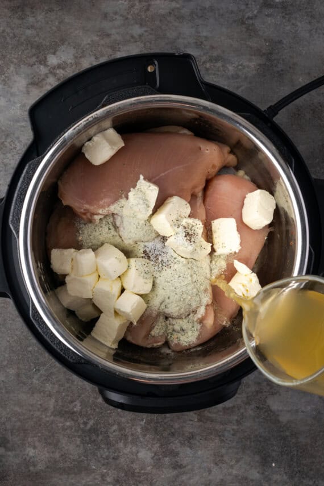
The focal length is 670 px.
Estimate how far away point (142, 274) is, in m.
0.57
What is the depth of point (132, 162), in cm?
57.8
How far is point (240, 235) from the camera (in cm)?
59.0
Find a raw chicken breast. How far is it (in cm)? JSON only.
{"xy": [145, 160], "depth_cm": 57.9}
